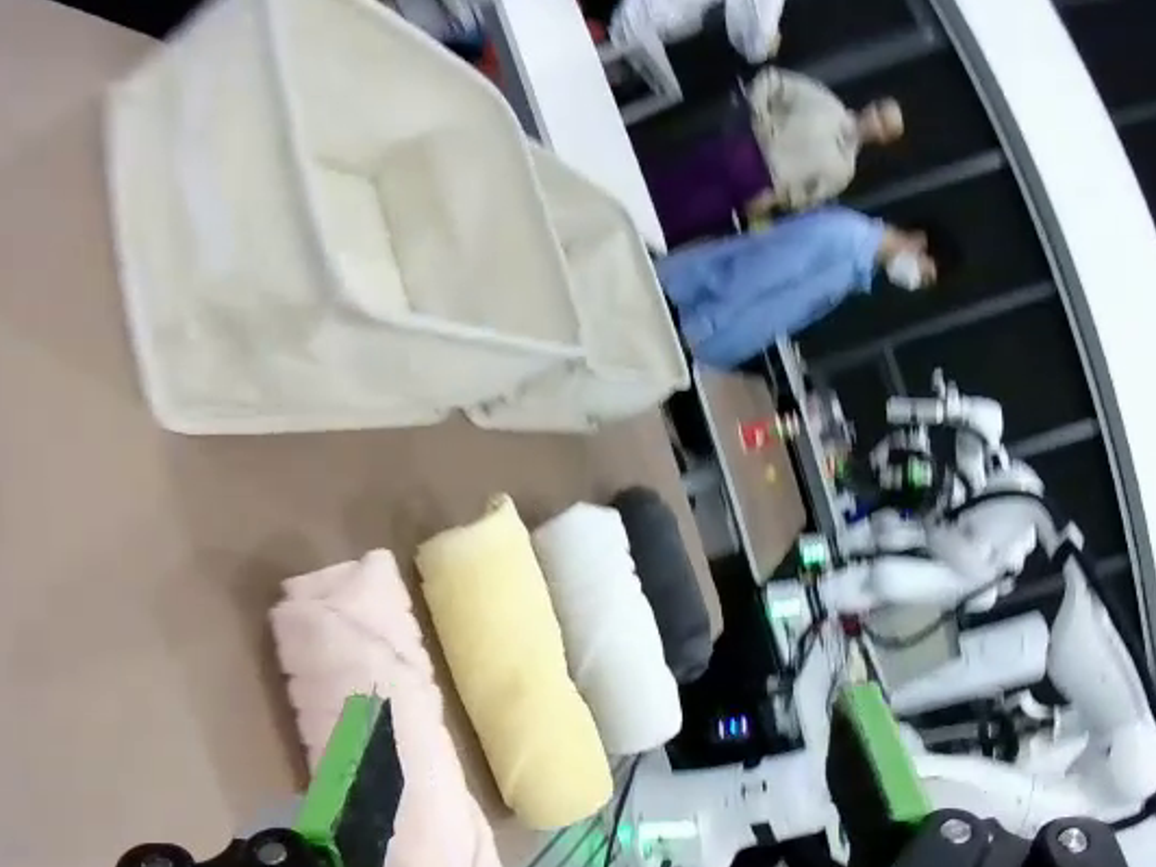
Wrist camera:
Q1. After a pan to centre the pale pink terry-cloth roll that goes twice as far as needed, on which side of centre does the pale pink terry-cloth roll end up, left or right?
a) right
b) left
A1. a) right

Q2. If the camera panned left, would the pale pink terry-cloth roll's distance from the centre of the view grow?
a) yes
b) no
A2. b) no

